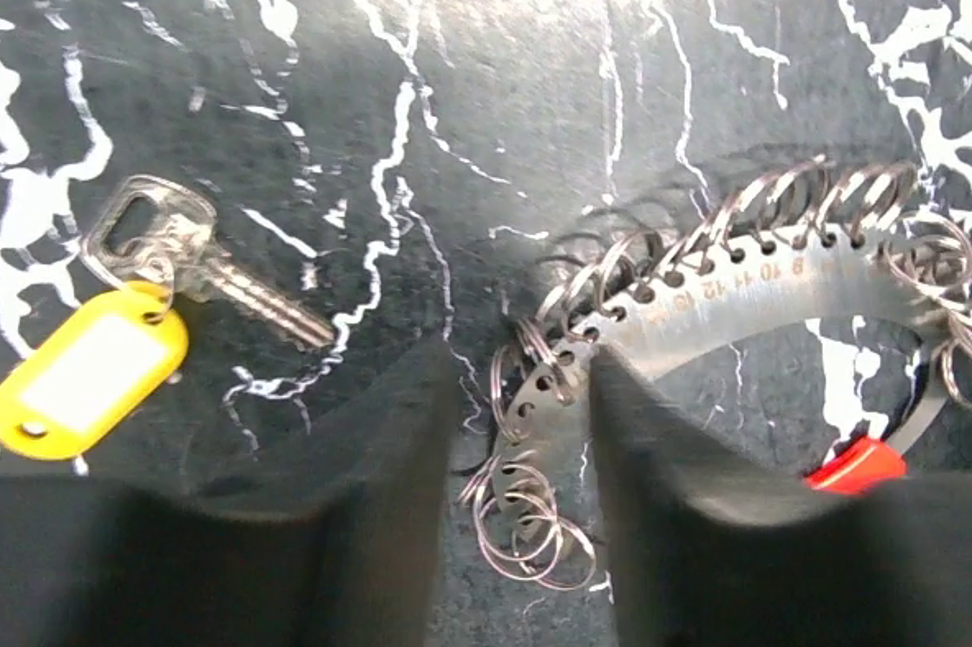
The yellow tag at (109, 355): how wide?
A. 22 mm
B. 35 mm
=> A. 22 mm
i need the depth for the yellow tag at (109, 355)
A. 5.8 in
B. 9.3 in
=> A. 5.8 in
